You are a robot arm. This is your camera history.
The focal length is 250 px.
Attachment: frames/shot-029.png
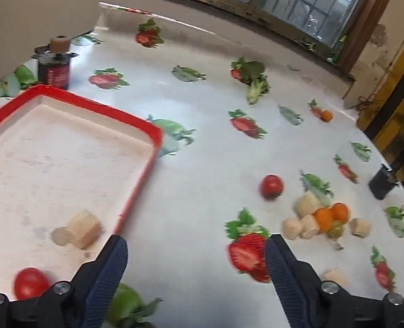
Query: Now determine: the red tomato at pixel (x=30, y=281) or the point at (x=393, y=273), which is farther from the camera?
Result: the point at (x=393, y=273)
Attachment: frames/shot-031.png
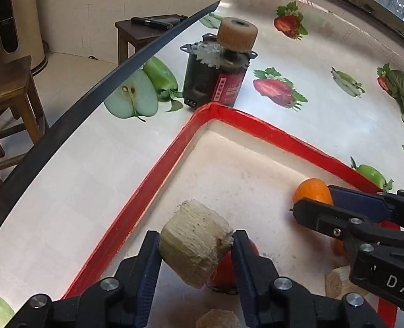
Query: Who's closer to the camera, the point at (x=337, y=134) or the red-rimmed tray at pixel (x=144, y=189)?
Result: the red-rimmed tray at pixel (x=144, y=189)
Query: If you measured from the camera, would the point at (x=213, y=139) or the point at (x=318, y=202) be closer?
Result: the point at (x=318, y=202)
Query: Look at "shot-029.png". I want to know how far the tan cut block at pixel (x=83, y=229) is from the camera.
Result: 0.176 m
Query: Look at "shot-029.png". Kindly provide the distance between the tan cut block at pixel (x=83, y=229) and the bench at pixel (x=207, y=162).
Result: 0.194 m
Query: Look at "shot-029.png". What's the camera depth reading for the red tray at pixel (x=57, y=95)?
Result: 0.288 m
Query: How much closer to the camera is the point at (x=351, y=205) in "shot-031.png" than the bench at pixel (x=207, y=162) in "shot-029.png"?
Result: 0.178 m
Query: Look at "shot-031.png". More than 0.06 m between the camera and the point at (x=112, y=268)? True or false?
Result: true
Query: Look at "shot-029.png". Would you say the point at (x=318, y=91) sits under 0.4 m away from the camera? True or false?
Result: false
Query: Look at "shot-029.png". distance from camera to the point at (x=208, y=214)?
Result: 0.267 m
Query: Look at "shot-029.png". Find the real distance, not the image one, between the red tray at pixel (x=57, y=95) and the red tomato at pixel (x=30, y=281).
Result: 0.255 m
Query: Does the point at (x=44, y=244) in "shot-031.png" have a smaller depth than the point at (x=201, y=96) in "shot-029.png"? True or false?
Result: true
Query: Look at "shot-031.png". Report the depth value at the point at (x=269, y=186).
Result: 0.194 m
